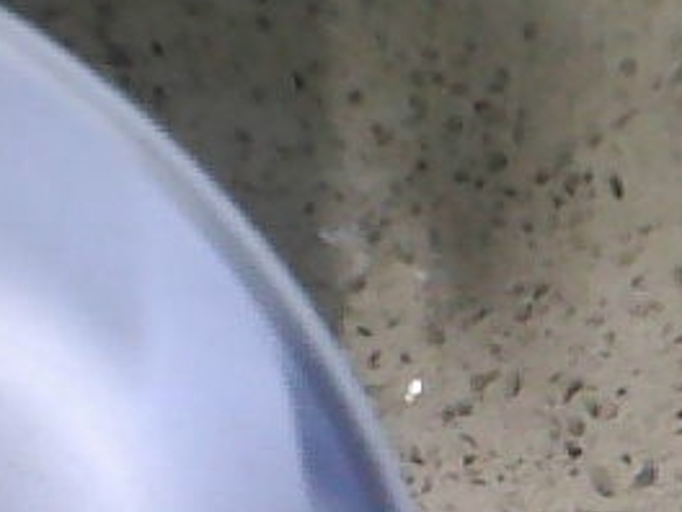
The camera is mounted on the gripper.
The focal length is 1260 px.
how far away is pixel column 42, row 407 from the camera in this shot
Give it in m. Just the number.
0.160
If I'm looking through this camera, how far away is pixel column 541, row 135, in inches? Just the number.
6.5
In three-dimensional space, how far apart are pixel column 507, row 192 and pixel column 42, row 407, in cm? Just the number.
6.6
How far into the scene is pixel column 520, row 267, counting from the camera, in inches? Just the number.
6.5
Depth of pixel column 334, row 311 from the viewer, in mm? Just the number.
168
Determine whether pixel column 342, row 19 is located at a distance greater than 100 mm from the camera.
Yes.
